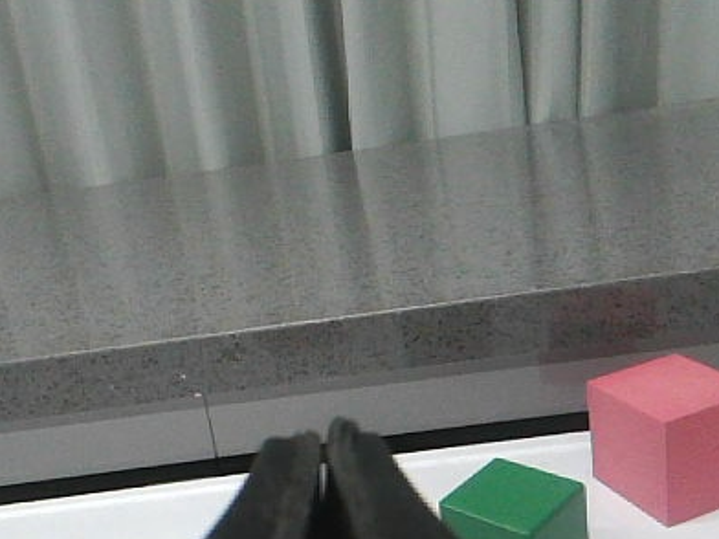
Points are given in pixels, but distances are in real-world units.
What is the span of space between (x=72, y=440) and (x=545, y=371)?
0.30 meters

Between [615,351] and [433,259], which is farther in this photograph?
[433,259]

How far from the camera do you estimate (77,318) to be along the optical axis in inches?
24.10

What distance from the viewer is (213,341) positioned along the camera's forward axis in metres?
0.54

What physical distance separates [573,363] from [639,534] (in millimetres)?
122

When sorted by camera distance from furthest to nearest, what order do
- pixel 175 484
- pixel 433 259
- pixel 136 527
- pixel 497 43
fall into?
pixel 497 43 → pixel 433 259 → pixel 175 484 → pixel 136 527

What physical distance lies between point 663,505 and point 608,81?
798 millimetres

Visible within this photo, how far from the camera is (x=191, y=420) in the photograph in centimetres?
56.8

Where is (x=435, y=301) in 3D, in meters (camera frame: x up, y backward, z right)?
(-0.019, -0.545, 0.046)

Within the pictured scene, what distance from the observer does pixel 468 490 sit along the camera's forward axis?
0.43m

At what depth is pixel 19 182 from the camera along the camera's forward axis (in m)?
1.18

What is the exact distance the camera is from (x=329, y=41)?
1.16 meters

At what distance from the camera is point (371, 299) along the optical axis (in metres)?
0.57

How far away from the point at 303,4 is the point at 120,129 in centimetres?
28.7

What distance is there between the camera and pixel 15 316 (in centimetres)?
63.8

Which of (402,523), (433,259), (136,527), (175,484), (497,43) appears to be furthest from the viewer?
(497,43)

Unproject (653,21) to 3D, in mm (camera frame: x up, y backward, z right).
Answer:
(318, -1186, 377)

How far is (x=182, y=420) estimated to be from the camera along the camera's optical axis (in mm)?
568

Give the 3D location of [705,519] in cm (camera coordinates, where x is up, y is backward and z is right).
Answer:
(-12.8, -46.8, 17.6)

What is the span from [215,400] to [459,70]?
2.328 ft

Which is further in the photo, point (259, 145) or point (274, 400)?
point (259, 145)

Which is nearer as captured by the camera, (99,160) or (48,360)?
(48,360)

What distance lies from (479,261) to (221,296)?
0.586 ft
